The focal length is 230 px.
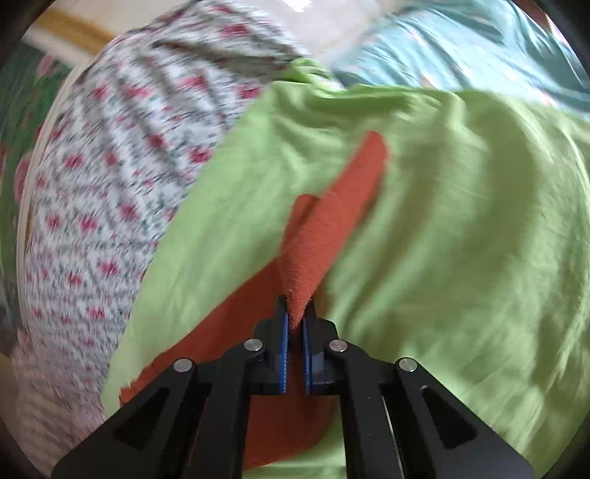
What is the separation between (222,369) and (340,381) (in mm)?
39

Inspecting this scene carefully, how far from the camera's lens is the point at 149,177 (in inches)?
14.72

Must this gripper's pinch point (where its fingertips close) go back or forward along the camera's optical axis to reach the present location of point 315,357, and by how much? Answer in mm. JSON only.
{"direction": "back", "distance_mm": 54}

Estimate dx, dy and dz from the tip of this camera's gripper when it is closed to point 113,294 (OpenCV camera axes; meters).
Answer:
(-0.426, 0.085, 0.276)

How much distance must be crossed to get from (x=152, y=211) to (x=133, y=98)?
26.7 centimetres

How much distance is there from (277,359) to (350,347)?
27 mm

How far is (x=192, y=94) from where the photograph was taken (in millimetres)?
352

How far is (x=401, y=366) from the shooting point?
65 millimetres

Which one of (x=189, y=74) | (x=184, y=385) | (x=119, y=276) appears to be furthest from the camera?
(x=119, y=276)

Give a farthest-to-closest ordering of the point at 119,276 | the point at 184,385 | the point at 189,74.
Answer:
the point at 119,276 → the point at 189,74 → the point at 184,385

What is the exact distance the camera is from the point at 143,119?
33.9 cm

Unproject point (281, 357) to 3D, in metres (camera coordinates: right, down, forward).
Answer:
(-0.004, 0.041, 0.074)

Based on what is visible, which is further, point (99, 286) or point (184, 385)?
point (99, 286)

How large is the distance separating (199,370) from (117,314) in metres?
0.553

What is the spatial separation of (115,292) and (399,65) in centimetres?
85.4

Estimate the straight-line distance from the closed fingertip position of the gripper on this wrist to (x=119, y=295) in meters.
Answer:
0.504

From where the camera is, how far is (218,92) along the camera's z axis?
36.2 centimetres

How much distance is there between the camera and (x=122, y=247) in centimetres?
38.5

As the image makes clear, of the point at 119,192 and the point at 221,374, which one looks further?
the point at 119,192

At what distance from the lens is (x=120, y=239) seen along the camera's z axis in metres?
0.379

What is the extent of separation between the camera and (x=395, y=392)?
0.198ft

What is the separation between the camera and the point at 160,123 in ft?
1.150

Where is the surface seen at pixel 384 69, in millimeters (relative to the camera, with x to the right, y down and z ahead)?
(207, -396, 371)

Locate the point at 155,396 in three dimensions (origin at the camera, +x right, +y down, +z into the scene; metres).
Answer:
(-0.044, 0.049, 0.050)

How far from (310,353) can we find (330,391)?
0.65 inches

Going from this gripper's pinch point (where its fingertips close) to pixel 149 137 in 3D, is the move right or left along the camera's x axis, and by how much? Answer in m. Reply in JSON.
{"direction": "left", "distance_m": 0.288}
